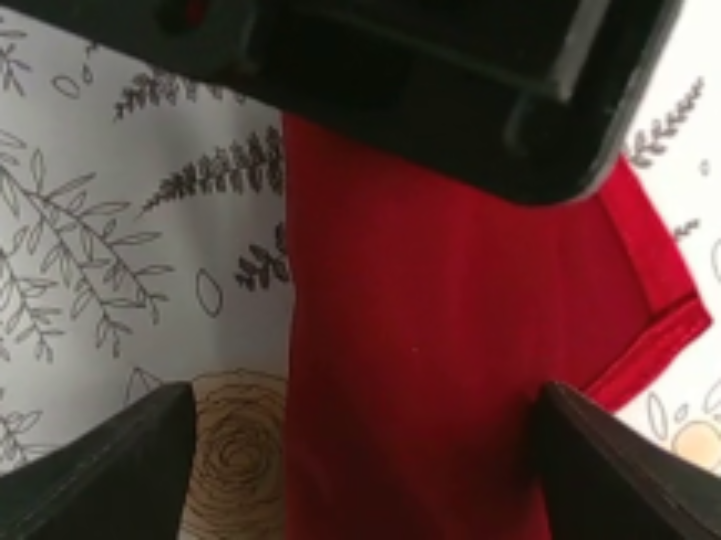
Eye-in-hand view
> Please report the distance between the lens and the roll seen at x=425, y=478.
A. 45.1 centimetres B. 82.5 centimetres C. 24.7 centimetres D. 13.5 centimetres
D
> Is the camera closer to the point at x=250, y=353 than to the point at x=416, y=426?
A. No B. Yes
A
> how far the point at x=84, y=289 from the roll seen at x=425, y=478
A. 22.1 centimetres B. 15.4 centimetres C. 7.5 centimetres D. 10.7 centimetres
C
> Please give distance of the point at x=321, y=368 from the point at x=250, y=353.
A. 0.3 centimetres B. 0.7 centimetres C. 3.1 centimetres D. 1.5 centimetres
C
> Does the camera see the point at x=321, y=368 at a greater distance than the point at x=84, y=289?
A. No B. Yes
A
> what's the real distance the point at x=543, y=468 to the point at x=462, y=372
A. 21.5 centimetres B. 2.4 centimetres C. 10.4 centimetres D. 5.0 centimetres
B
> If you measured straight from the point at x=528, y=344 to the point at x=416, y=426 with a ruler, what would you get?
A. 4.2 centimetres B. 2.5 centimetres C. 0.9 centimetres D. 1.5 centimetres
B
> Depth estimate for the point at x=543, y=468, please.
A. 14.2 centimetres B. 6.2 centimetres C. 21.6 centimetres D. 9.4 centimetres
A
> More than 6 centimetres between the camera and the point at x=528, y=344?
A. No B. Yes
B
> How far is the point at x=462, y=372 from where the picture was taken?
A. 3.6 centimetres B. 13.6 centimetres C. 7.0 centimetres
B
